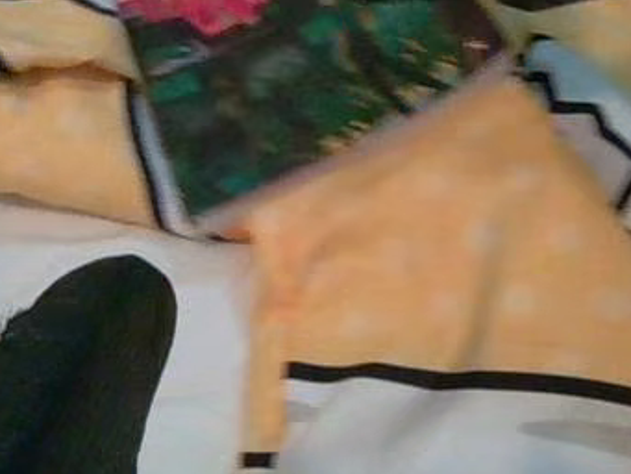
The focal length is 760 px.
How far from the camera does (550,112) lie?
1.006 feet

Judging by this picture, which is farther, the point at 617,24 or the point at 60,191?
the point at 617,24

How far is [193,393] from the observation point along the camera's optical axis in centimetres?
26.3

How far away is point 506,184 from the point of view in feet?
0.88

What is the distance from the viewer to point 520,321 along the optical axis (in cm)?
24.6

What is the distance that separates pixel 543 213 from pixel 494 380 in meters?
0.06

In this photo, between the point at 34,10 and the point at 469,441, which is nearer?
the point at 469,441

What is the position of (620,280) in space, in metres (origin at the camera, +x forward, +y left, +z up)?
(0.249, -0.104, -0.015)

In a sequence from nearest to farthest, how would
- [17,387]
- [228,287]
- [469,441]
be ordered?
[17,387], [469,441], [228,287]

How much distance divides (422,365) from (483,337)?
2.2 cm

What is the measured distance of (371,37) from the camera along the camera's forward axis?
0.912 ft

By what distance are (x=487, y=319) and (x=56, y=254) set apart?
16.9cm

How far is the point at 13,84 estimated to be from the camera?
30.3 cm

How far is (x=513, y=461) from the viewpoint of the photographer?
23.2 centimetres

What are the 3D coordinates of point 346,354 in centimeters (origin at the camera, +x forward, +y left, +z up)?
(24.6, -1.0, -3.9)

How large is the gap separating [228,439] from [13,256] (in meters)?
0.12

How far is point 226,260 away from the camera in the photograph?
0.29 m

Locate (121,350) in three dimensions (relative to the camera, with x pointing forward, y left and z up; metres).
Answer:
(0.083, 0.021, -0.013)

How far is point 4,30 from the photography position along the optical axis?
12.20 inches

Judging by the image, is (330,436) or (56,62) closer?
(330,436)

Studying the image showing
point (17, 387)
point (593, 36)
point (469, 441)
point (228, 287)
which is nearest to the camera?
point (17, 387)

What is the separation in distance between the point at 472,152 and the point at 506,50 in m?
0.04
